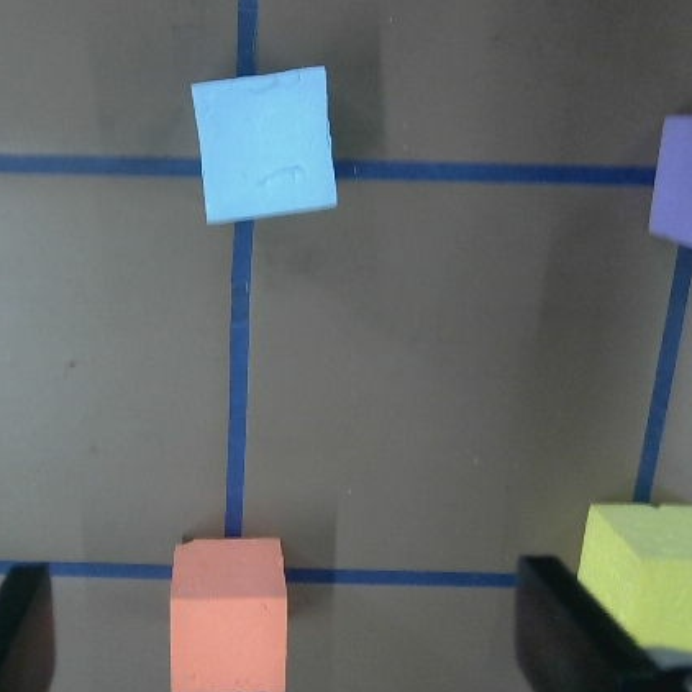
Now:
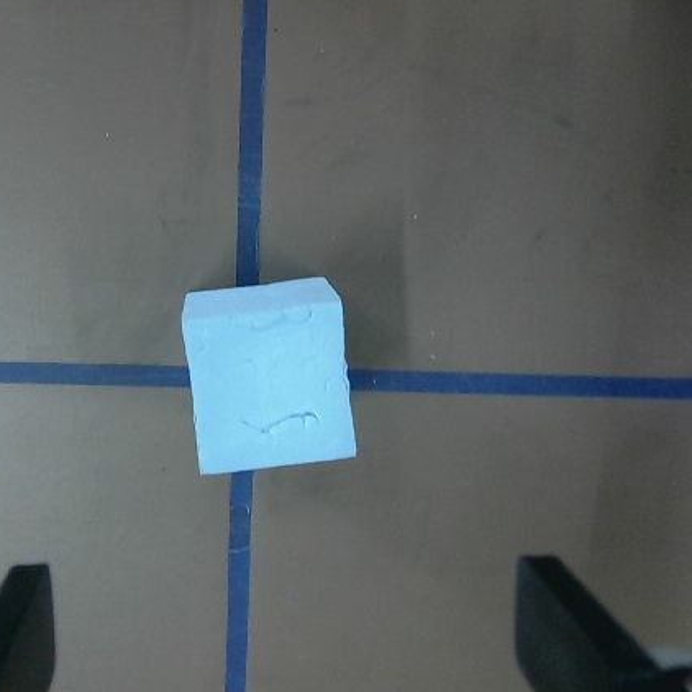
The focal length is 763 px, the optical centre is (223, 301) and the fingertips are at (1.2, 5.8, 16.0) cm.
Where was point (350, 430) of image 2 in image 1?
[332, 183]
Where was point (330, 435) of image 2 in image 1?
[316, 186]
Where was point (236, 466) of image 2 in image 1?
[238, 215]
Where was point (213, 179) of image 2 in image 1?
out of view
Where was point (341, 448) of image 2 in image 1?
[325, 198]
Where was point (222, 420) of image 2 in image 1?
[225, 173]
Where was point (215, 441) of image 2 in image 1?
[219, 193]
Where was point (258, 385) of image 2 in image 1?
[256, 141]
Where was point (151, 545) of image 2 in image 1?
[164, 320]
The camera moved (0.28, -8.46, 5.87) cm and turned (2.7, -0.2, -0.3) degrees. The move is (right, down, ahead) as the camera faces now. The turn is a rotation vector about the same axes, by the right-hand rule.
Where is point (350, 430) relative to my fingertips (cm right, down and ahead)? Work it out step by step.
In image 1: (332, 183)
Lens distortion: small
With the camera's turn undone = (332, 183) rotated by (-2.7, 0.2, 0.3) degrees = (335, 220)
Disparity in y = 220 − 430 = -210 px
Pixels from centre = 220 − 301 = -81 px
Depth = (focal length × move down − pixels from centre × move ahead) ÷ disparity = (763 × (-8.46) − (-81) × 5.87) ÷ (-210) = (-6454.98 − (-475.47)) ÷ (-210) = -5979.51 ÷ (-210) = 28.5 cm
Right of the camera = (x − centre x) × depth ÷ focal length = (350 − 223) × 28.5 ÷ 763 = 4.7 cm
Down from the camera = (y − centre y) × depth ÷ focal length = (430 − 301) × 28.5 ÷ 763 = 4.8 cm
From the fingertips = (right, down, depth) − fingertips = (4.7, 4.8, 28.5) − (1.2, 5.8, 16.0) = (3.5, -1.0, 12.5) cm
Would the fingertips close on that exact spot? no
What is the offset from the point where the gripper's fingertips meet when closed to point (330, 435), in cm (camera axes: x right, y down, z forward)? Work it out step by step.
In image 1: (316, 186)
Lens distortion: small
With the camera's turn undone = (316, 186) rotated by (-2.7, 0.2, 0.3) degrees = (319, 223)
Disparity in y = 223 − 435 = -212 px
Pixels from centre = 223 − 301 = -78 px
Depth = (focal length × move down − pixels from centre × move ahead) ÷ disparity = (763 × (-8.46) − (-78) × 5.87) ÷ (-212) = (-6454.98 − (-457.86)) ÷ (-212) = -5997.12 ÷ (-212) = 28.3 cm
Right of the camera = (x − centre x) × depth ÷ focal length = (330 − 223) × 28.3 ÷ 763 = 4.0 cm
Down from the camera = (y − centre y) × depth ÷ focal length = (435 − 301) × 28.3 ÷ 763 = 5.0 cm
From the fingertips = (right, down, depth) − fingertips = (4.0, 5.0, 28.3) − (1.2, 5.8, 16.0) = (2.8, -0.8, 12.3) cm
Would the fingertips close on that exact spot? no
